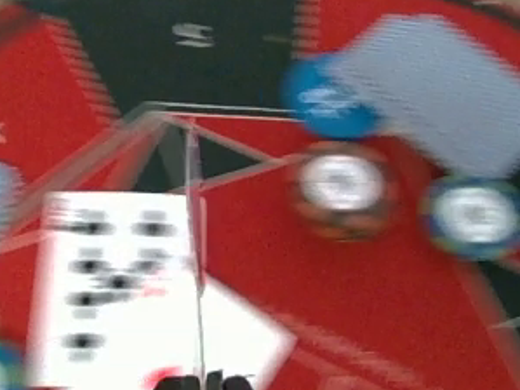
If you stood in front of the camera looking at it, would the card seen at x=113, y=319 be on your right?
yes
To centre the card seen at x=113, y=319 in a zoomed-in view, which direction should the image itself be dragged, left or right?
right
